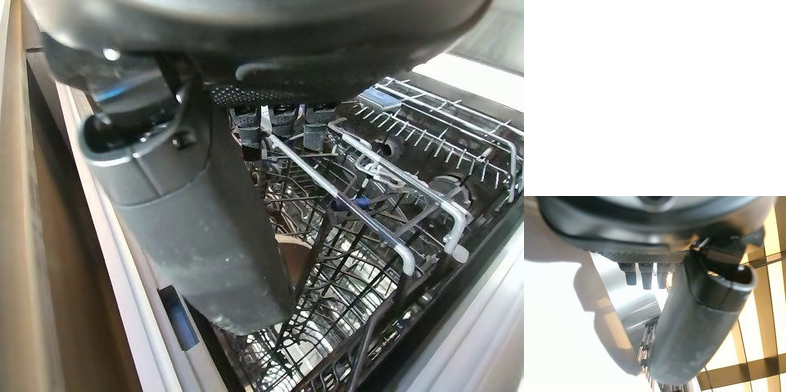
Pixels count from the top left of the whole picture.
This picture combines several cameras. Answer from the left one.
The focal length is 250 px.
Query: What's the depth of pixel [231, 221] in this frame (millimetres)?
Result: 70 millimetres
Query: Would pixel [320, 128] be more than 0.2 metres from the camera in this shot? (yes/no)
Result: No
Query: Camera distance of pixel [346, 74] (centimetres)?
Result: 6.2 centimetres
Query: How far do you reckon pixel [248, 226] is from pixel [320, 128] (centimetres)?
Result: 10.3 centimetres
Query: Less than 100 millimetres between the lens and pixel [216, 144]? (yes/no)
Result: Yes
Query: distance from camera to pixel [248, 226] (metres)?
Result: 0.076 metres
